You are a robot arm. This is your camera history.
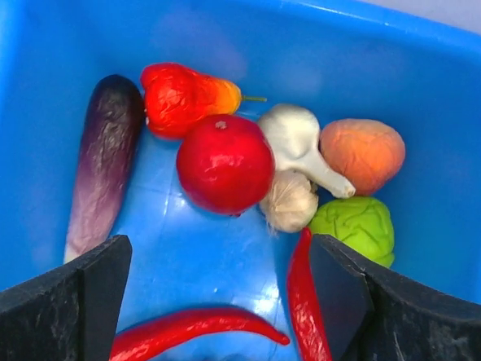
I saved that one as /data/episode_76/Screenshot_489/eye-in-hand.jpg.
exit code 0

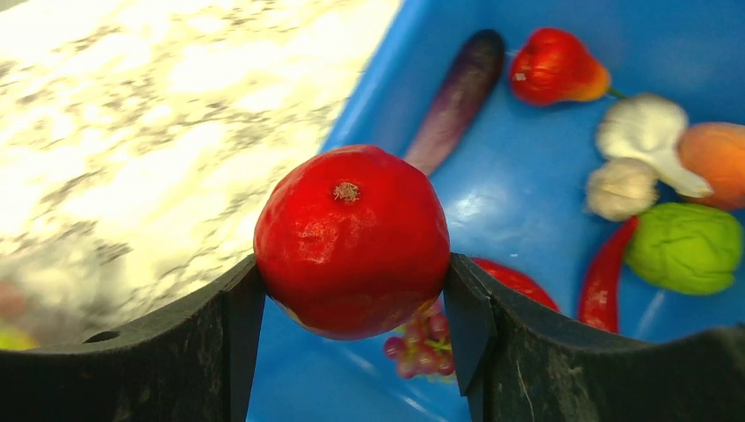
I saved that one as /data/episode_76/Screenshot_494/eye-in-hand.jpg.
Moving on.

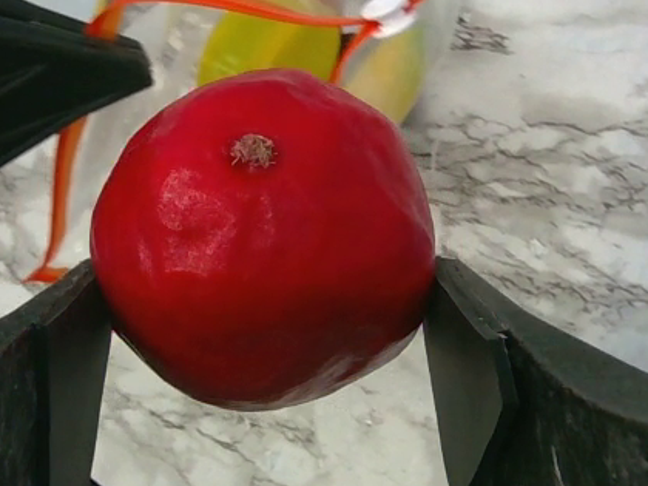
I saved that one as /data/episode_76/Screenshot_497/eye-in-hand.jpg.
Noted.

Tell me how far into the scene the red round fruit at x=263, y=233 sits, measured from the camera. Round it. Roughly 11 cm
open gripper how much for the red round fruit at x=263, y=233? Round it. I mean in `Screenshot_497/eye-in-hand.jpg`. Roughly 6 cm
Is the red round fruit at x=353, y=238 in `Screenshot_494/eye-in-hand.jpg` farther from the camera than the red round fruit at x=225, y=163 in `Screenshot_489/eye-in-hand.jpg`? No
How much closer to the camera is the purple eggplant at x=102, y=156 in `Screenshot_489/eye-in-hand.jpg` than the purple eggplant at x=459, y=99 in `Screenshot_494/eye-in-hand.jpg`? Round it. 6 cm
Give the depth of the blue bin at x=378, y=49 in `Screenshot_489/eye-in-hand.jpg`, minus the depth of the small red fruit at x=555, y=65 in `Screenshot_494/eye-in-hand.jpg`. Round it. -7 cm
